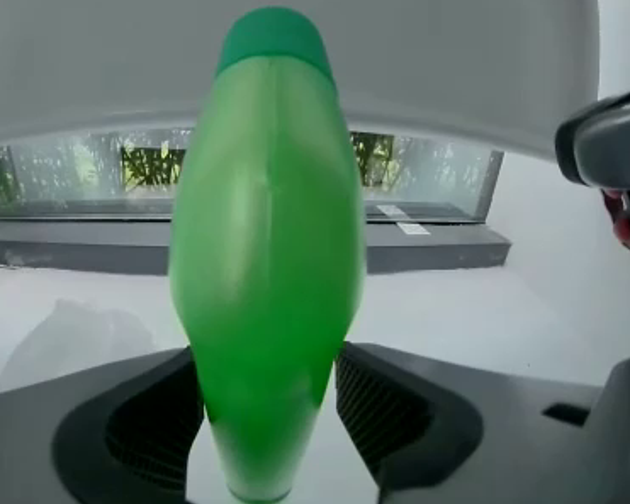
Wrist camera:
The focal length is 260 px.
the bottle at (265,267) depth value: 0.052 m
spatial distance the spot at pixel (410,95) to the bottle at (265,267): 0.176 m
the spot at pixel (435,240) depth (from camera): 0.380 m
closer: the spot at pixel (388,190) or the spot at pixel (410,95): The spot at pixel (410,95)
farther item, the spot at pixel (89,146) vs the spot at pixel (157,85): The spot at pixel (89,146)
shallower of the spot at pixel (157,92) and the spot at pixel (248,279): The spot at pixel (248,279)
